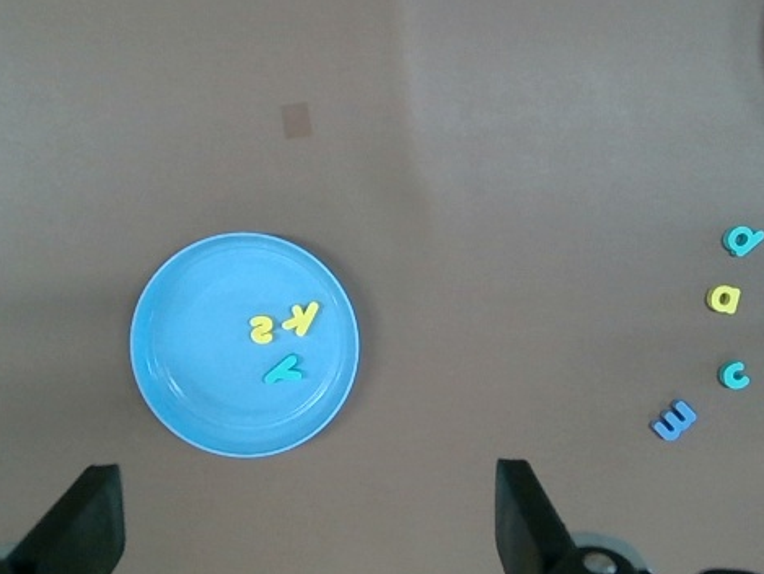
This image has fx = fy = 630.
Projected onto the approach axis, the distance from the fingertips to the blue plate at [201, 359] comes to 394 mm.
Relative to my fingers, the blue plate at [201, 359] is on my left.
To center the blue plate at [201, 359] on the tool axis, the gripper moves 125 mm to the left and 84 mm down.
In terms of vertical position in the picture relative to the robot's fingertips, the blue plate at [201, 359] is further up.
